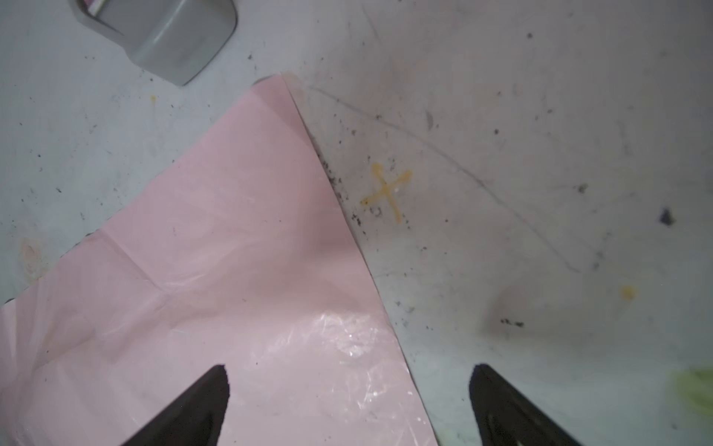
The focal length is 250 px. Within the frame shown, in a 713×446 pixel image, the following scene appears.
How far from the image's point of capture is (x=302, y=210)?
12.8cm

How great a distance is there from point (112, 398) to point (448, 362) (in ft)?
0.933

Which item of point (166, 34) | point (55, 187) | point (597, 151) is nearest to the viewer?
point (597, 151)

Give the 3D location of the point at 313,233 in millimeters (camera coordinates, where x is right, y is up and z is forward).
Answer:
(-19, 1, 129)

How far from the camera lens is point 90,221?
0.188m

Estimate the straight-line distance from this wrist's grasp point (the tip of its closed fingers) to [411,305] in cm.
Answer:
4.3

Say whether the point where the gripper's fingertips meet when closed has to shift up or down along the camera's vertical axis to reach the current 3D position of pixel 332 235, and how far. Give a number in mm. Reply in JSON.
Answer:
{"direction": "up", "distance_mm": 51}

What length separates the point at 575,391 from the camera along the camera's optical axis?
0.101m

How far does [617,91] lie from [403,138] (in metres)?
0.071

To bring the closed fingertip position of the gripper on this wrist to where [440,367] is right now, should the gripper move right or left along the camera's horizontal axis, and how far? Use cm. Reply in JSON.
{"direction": "right", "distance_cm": 4.4}

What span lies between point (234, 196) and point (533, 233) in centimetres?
14.5

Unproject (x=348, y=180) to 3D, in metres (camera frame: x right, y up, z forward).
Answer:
(-0.001, 0.025, 0.118)

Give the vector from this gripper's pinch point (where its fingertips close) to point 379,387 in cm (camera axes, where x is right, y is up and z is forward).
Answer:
(1.7, -2.3, 3.6)

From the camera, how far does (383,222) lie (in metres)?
0.116

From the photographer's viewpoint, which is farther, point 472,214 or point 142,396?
point 142,396

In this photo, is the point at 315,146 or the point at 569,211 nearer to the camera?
the point at 569,211

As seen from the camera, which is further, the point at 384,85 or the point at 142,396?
the point at 142,396

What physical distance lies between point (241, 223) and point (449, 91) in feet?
0.392

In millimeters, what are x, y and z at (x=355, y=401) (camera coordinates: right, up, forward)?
(3, -84, 137)

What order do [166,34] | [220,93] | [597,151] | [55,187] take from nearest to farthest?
1. [597,151]
2. [166,34]
3. [220,93]
4. [55,187]

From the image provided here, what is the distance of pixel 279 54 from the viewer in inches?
4.69

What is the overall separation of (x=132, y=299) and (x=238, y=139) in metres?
0.147

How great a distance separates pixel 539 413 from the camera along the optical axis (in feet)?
0.223

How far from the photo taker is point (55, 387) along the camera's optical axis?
25.0 centimetres

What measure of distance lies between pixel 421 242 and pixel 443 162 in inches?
1.31

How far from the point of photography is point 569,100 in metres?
0.088

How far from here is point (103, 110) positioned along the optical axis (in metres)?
0.164
